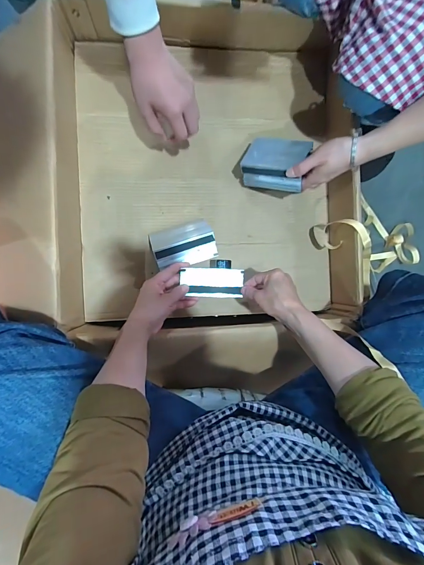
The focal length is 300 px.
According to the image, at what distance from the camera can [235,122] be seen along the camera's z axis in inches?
24.19

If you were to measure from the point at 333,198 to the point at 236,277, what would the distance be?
26.5cm

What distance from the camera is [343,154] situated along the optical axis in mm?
474

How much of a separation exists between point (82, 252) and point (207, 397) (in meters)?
0.36

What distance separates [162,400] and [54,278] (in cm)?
25.9

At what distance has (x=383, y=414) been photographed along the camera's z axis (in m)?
0.33

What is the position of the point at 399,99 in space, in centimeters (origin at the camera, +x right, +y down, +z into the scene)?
(27.7, -27.1, 44.8)

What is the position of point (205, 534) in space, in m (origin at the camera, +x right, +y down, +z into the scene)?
(-0.004, 0.173, 0.208)

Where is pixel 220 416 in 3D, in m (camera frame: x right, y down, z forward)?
(0.011, 0.171, 0.387)

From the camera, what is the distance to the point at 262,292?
481 mm

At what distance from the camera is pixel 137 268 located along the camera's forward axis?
596 mm

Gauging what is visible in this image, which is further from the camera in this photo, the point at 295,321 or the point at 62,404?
the point at 295,321

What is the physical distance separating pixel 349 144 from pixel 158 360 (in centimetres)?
47.7

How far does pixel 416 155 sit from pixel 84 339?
92.4 cm

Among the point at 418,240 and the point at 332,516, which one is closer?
the point at 332,516

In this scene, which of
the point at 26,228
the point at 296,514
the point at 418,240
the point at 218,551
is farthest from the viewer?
the point at 418,240

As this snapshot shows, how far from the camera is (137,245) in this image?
59.3cm

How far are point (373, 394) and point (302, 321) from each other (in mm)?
126

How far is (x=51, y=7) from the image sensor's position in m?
0.48

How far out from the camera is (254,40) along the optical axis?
595 millimetres

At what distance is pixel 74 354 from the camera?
41.3 centimetres

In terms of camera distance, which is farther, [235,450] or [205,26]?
[205,26]

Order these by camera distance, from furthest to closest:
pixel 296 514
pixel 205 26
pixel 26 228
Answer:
1. pixel 205 26
2. pixel 26 228
3. pixel 296 514
